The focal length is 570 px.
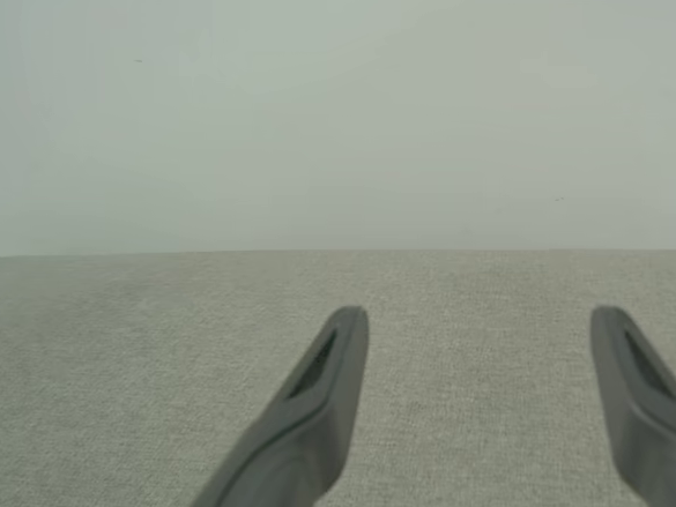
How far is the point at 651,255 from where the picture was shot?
1.371ft

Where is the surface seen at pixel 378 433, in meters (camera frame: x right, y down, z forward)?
(0.019, 0.089, 0.281)

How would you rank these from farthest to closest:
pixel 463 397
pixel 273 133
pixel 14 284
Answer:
pixel 273 133 → pixel 14 284 → pixel 463 397

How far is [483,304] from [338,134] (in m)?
0.377

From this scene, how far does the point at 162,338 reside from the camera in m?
0.416

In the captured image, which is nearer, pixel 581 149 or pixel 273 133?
pixel 581 149

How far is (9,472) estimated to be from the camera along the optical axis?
31.3 centimetres

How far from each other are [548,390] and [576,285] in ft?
0.430

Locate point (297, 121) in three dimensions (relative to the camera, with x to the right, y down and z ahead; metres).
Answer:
(-0.045, -0.158, 0.712)

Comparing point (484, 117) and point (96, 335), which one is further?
point (484, 117)

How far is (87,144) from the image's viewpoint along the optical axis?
0.840 metres

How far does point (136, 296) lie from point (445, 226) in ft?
1.185

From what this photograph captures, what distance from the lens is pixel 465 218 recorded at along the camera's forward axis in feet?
2.252

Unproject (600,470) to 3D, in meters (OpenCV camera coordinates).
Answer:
(0.115, 0.097, 0.231)

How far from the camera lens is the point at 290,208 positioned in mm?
766

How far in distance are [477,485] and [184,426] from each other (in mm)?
161

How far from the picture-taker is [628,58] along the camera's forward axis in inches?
21.68

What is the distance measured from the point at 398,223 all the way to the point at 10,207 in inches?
23.08

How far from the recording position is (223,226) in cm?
81.8

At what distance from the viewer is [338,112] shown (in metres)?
0.689

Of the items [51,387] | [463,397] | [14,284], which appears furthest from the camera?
[14,284]

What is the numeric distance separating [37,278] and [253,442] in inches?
22.14

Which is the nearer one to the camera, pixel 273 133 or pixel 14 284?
pixel 14 284
